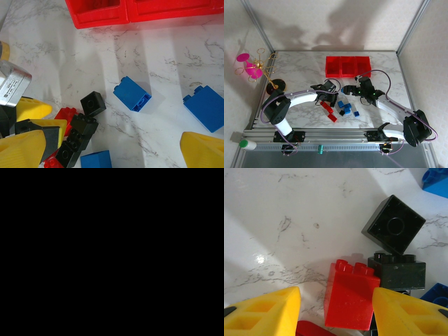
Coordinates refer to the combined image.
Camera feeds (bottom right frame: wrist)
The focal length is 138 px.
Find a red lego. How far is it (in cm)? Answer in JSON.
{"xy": [350, 299], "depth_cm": 9.2}
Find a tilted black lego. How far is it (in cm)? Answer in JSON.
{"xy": [395, 226], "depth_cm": 9.8}
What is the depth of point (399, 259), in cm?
9.7
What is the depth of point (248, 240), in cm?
11.5
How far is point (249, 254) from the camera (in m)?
0.116
